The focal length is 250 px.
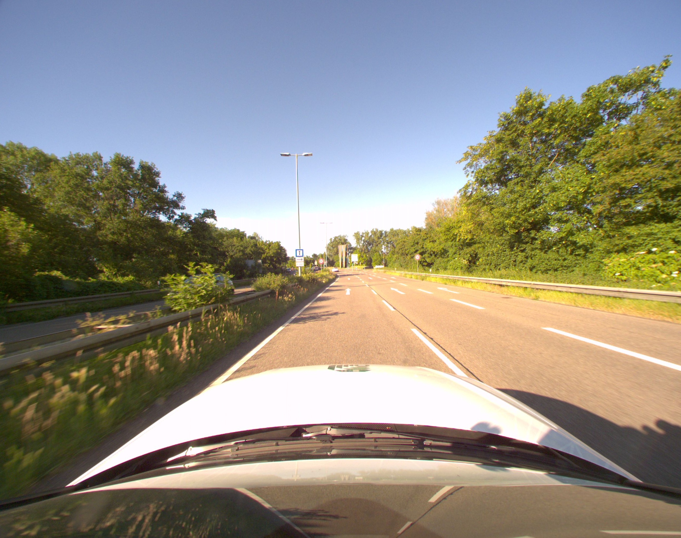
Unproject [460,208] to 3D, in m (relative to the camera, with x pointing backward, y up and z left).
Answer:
(-35.43, 8.04, -16.04)

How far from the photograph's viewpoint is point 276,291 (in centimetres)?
1093

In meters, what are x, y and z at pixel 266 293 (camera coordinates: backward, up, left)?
(-10.38, -1.06, 3.23)

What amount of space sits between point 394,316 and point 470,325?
2.20 m

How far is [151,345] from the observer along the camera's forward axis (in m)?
4.01

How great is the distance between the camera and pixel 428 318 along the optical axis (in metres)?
7.76

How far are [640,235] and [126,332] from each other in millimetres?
17601

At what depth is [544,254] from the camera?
16553 mm

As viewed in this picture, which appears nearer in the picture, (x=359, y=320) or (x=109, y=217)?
(x=359, y=320)

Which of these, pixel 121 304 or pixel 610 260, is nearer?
pixel 610 260

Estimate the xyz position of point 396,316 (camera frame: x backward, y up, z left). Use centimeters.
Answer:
(-803, -154, -161)

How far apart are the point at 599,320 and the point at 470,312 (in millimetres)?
3252

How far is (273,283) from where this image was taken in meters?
11.0

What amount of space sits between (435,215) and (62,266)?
61909 millimetres

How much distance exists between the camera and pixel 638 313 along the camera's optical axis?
7500 mm

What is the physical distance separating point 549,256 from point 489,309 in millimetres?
11233

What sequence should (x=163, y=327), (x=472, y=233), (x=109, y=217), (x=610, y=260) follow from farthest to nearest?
1. (x=109, y=217)
2. (x=472, y=233)
3. (x=610, y=260)
4. (x=163, y=327)

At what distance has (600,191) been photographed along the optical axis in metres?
12.8

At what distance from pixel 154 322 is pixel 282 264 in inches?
2878

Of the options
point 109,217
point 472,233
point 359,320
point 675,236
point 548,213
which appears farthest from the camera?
point 109,217

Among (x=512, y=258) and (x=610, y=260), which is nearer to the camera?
(x=610, y=260)

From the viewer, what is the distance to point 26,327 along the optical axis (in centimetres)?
905

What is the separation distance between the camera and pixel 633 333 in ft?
18.9
